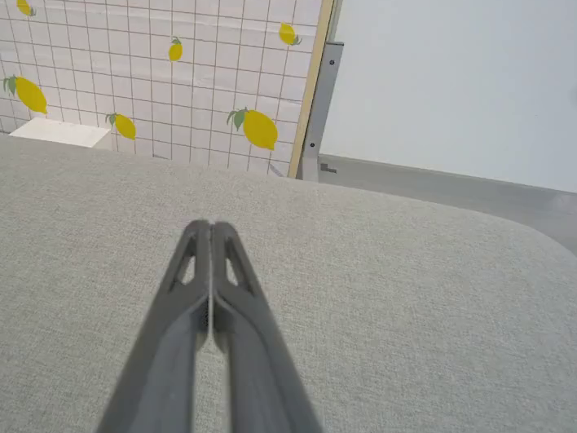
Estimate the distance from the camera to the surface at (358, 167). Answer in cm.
116.7 cm
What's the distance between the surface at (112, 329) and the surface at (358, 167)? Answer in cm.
99.6 cm
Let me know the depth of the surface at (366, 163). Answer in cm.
115.7 cm
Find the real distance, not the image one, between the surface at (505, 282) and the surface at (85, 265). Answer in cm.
33.4 cm
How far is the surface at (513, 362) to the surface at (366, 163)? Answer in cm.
89.2 cm
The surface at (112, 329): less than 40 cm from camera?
yes
